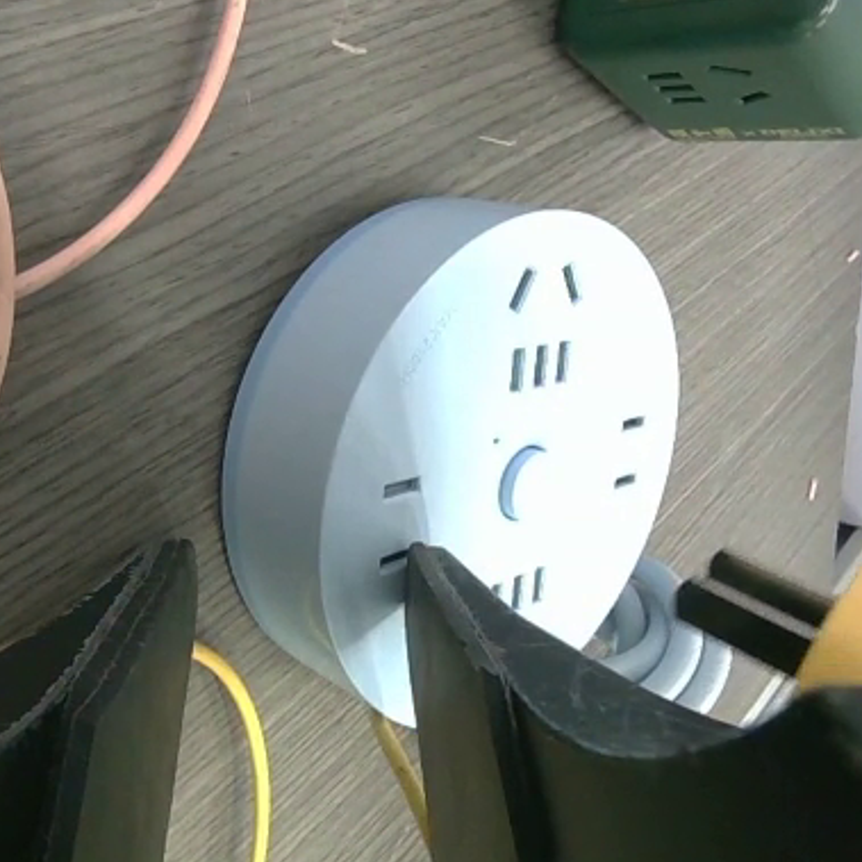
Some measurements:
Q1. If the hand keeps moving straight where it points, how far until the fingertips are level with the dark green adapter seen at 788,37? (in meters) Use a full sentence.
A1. For the fingertips to be even with the dark green adapter seen at 788,37, the arm must advance 0.08 m.

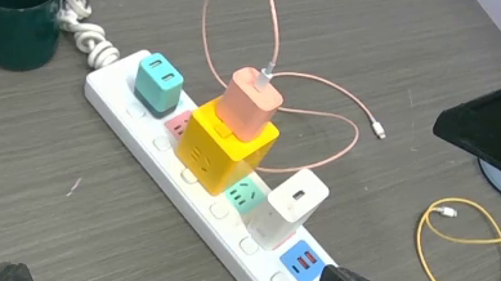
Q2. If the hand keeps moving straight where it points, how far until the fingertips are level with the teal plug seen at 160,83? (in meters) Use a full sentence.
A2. For the fingertips to be even with the teal plug seen at 160,83, the arm must advance 0.29 m.

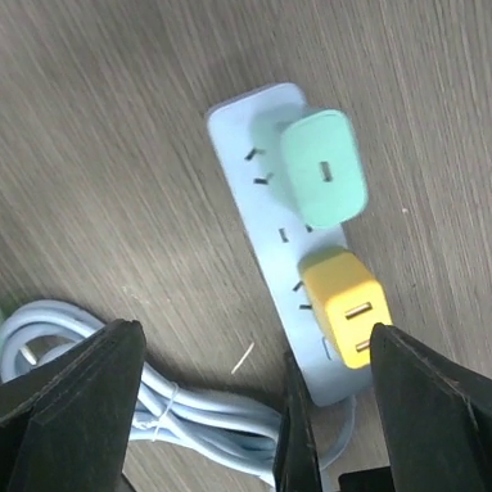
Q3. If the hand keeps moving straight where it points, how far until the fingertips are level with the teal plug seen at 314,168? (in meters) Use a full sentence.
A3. For the fingertips to be even with the teal plug seen at 314,168, the arm must advance 0.08 m.

